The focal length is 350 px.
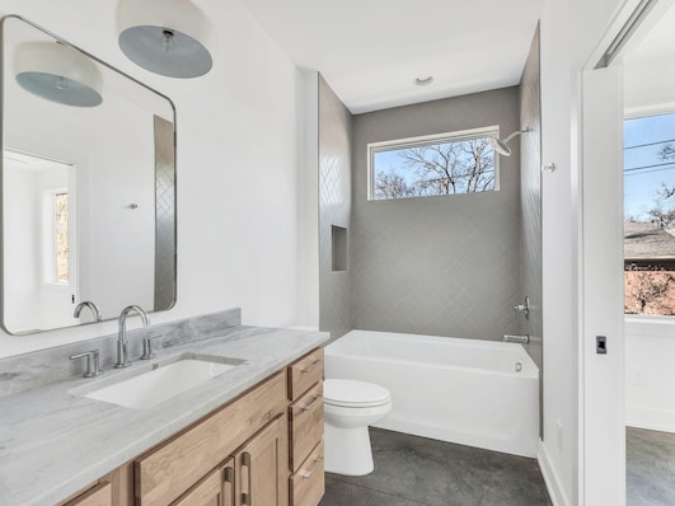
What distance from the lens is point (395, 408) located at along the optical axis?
261 cm

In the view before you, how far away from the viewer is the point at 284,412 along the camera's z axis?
4.44ft

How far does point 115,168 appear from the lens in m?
1.35

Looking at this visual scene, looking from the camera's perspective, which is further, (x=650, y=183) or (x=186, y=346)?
(x=650, y=183)

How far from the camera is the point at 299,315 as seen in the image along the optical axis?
9.19 feet

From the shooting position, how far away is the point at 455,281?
130 inches

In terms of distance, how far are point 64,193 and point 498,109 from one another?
3.34 meters

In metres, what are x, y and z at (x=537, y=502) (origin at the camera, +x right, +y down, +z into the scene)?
(1.04, 1.31, 1.83)

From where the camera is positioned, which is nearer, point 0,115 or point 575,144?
point 0,115

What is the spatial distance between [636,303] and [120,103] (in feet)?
11.9

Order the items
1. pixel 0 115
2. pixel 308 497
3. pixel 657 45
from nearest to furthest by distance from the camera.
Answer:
pixel 0 115, pixel 308 497, pixel 657 45

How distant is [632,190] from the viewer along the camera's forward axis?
108 inches

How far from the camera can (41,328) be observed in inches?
41.4

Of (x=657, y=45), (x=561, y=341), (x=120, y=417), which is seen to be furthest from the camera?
(x=657, y=45)

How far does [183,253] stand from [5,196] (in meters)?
0.71

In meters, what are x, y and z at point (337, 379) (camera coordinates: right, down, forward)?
(-0.01, 0.95, 2.58)

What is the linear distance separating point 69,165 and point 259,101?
54.5 inches

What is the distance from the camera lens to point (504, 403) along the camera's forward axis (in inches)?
93.0

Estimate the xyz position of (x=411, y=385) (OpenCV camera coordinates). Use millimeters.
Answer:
(543, 991, 2586)

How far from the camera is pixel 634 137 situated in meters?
2.72

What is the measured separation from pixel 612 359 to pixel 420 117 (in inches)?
106

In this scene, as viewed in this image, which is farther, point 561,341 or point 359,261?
point 359,261

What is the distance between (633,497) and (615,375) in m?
1.01
